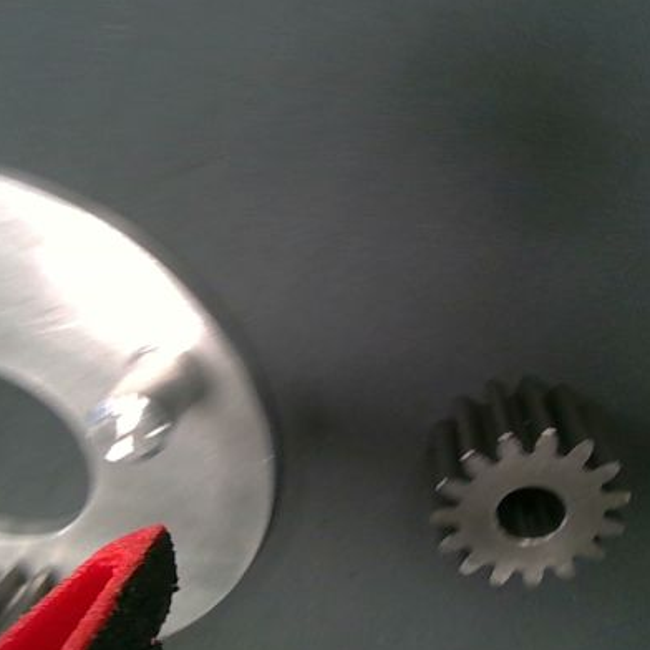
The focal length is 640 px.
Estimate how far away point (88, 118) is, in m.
0.13
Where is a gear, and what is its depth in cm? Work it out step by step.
Pixel: (528, 511)
Opposite edges: (530, 378), (530, 584)
Apparent size = 584 - 378 = 206 px
Actual size: about 5.1 cm
Distance from the camera = focal length * actual size / apparent size = 640 * 5.1 / 206 = 15.8 cm
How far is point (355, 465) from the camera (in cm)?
16.7
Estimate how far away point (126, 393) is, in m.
0.15
